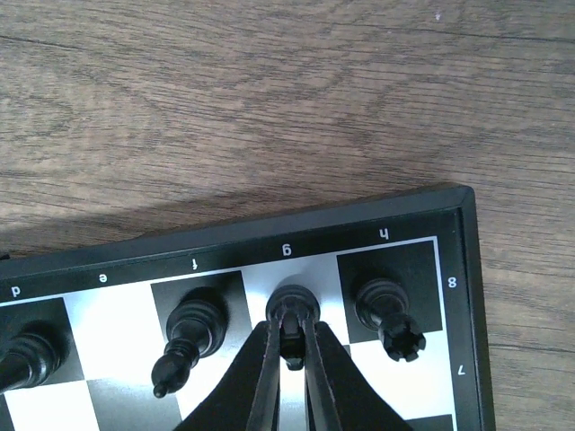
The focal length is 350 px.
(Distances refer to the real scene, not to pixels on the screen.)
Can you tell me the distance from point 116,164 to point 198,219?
0.120 feet

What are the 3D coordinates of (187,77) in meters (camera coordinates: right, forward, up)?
(-0.035, 0.124, 0.049)

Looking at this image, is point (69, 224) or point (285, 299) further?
point (69, 224)

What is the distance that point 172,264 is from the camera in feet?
0.38

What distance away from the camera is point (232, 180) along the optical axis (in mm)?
129

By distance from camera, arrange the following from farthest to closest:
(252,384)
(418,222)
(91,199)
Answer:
1. (91,199)
2. (418,222)
3. (252,384)

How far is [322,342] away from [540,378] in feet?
0.37

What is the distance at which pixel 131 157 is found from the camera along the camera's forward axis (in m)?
0.13

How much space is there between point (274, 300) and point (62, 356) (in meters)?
0.08

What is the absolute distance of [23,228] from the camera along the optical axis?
135 millimetres

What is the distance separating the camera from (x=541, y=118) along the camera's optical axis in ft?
0.40

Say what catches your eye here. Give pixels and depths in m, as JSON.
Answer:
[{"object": "black rook", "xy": [388, 314], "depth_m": 0.100}, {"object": "black bishop", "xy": [190, 328], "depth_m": 0.110}]

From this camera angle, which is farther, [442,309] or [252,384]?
[442,309]

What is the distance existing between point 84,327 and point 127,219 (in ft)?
0.13

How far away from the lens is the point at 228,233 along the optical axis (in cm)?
11.5

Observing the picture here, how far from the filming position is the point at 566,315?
0.13 meters

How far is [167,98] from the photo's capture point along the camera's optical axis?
12.6 cm

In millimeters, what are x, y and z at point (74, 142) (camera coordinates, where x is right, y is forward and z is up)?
(-79, 129, 27)
